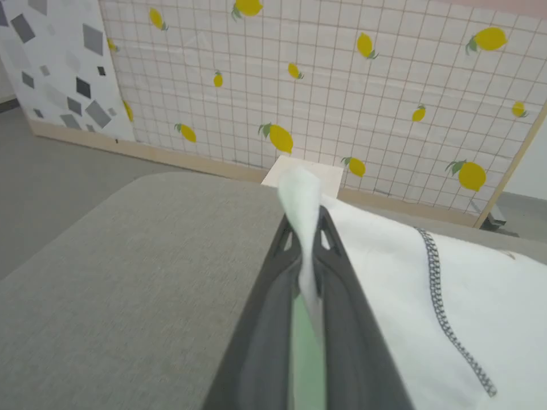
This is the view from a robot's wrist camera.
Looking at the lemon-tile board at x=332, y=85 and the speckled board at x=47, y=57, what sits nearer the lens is the lemon-tile board.
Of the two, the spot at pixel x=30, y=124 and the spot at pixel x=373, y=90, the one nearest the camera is the spot at pixel x=373, y=90.
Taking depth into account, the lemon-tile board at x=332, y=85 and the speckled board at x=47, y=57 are 98.2cm apart.
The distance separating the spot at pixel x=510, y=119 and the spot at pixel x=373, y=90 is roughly 36.0cm.
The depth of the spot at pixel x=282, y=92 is 79.8cm.
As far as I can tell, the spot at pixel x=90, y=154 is 114.8cm from the camera.
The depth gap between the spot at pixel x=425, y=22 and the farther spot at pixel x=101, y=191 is 37.0cm.
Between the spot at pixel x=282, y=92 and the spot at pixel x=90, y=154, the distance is 84.2cm.
